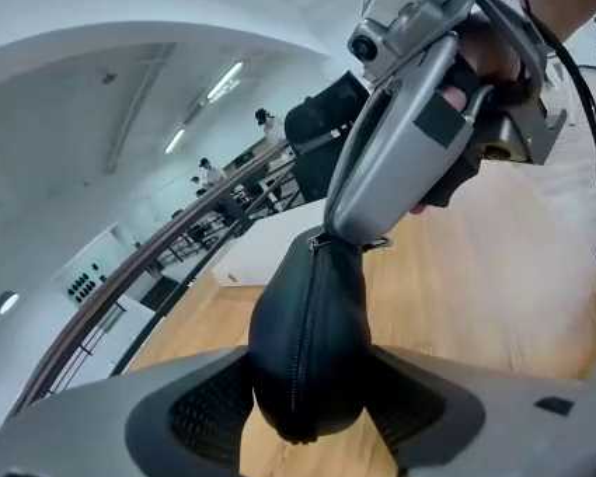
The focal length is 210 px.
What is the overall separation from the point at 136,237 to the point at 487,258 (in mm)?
6527

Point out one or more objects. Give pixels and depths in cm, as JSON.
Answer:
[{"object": "wooden table", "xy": [492, 293], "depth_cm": 18.1}]

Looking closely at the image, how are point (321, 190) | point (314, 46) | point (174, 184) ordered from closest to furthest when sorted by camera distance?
point (321, 190) < point (314, 46) < point (174, 184)

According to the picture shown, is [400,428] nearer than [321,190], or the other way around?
[400,428]

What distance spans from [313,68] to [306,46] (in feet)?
3.160

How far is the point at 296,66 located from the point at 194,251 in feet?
14.302

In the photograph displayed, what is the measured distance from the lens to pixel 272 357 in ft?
0.306

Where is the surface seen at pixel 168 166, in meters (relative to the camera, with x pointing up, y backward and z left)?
(2.052, -5.370, 3.656)

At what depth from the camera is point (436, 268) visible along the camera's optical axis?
25.7 centimetres

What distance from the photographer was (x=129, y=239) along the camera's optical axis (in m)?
4.738

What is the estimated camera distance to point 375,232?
0.309 feet

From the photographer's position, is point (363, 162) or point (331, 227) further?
point (331, 227)

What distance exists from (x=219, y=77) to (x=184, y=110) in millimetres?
1176

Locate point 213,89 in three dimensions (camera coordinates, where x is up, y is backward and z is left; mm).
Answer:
(3135, -3787, 1781)

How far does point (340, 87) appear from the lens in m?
0.619

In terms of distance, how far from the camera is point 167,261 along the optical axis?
16.532 feet

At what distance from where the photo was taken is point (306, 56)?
2912 millimetres

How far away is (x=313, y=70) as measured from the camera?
11.364 ft
